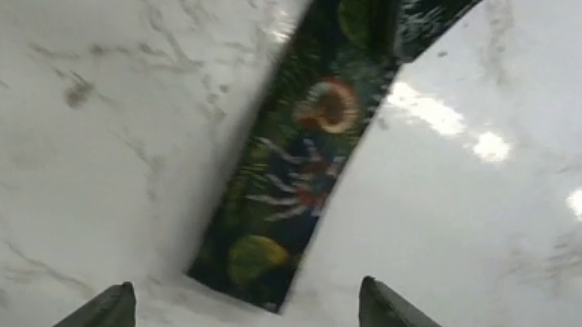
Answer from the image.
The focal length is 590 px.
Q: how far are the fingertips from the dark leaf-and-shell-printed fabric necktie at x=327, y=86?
8.9 cm
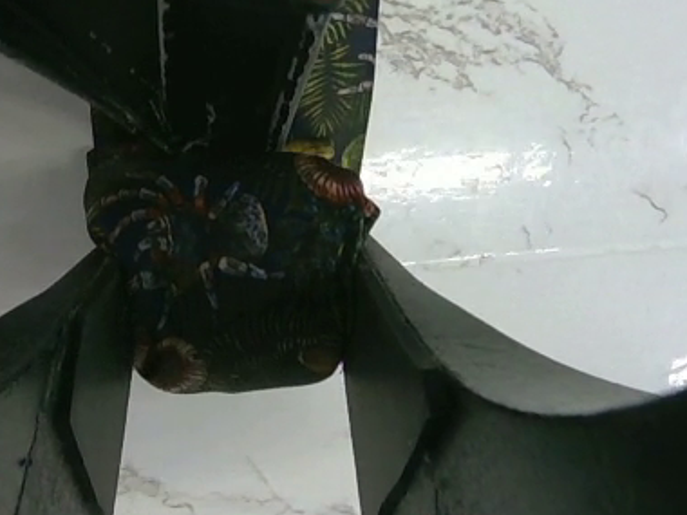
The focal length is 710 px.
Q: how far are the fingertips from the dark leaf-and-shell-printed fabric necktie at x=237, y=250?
3.4 cm
